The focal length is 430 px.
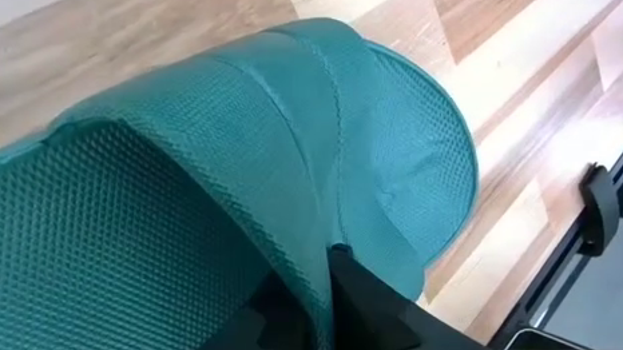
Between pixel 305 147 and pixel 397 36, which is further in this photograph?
pixel 397 36

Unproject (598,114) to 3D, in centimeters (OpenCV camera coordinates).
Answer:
(19.6, -4.1, 31.7)

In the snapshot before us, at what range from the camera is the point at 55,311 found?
103 mm

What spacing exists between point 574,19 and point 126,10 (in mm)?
276

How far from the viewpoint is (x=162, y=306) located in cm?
11.6

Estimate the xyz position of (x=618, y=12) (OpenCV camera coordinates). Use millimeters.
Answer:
(213, -113, 325)

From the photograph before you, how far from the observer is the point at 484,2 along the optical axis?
9.12 inches

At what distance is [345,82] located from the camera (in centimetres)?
13.7

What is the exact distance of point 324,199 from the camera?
0.12m

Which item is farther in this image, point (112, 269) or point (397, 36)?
point (397, 36)

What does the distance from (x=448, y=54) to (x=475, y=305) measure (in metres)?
0.13

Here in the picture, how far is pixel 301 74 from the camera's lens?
117 mm

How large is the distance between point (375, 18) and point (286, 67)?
88mm

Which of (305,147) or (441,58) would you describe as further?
(441,58)

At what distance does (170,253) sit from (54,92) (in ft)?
0.18

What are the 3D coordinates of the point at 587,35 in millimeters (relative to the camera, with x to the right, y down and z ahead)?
(178, -90, 300)

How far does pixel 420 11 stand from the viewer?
0.20m

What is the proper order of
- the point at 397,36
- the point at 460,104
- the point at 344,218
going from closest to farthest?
the point at 344,218 < the point at 397,36 < the point at 460,104

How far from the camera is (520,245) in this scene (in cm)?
26.6

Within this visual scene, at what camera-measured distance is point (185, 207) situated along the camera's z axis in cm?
11.5

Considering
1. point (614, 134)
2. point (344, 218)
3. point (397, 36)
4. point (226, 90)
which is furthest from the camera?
point (614, 134)

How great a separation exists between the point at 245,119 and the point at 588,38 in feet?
0.97

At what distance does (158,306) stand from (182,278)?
10 millimetres
